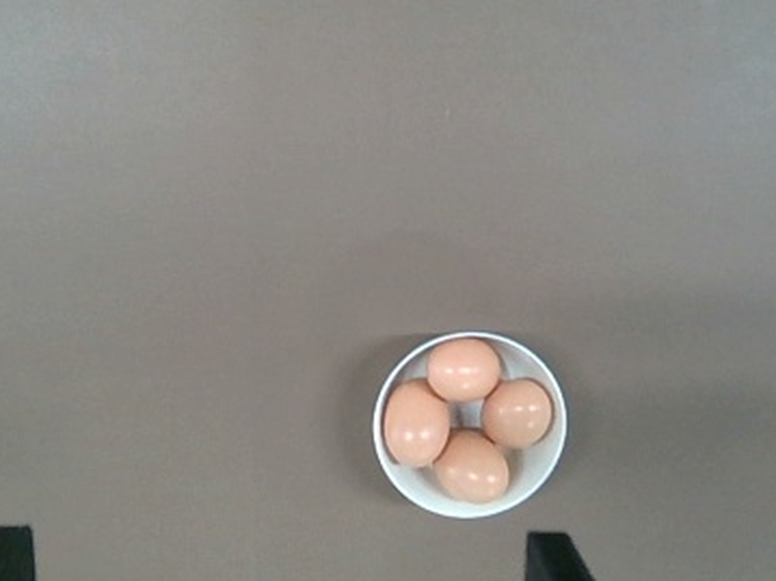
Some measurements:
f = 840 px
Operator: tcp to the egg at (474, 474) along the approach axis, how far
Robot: 32.8 centimeters
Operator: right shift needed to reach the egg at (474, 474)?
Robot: Yes
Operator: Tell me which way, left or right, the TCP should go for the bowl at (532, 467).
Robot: Right
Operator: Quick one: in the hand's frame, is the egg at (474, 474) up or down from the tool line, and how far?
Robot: Down: 11.7 centimeters
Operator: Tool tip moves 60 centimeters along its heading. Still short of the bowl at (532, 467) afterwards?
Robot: No
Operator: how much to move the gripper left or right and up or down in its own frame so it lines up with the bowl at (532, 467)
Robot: Right: 13.4 centimeters; down: 12.1 centimeters
